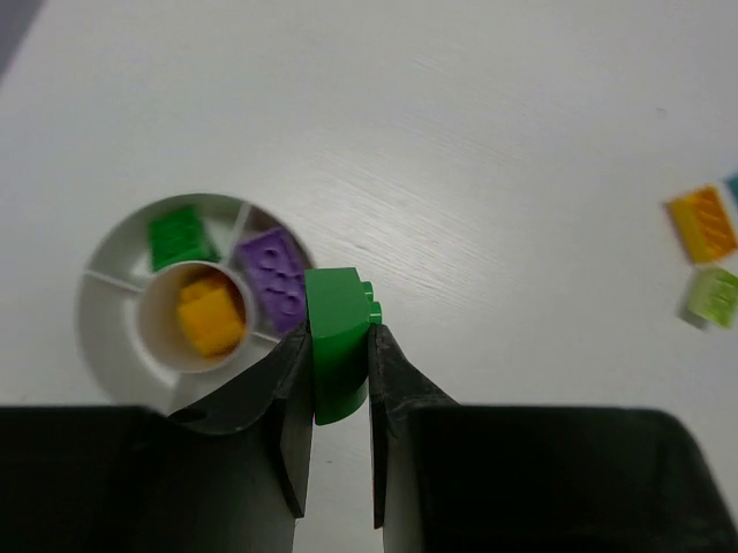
Question: In the camera image, is it false that the orange-yellow brick at (x=698, y=212) isn't on the green lego at (x=178, y=236)'s left?
[1] no [2] yes
Answer: [1] no

Question: Pushing the orange-yellow brick at (x=698, y=212) rightward: does that bring it nearer the image centre?
[1] no [2] yes
Answer: [1] no

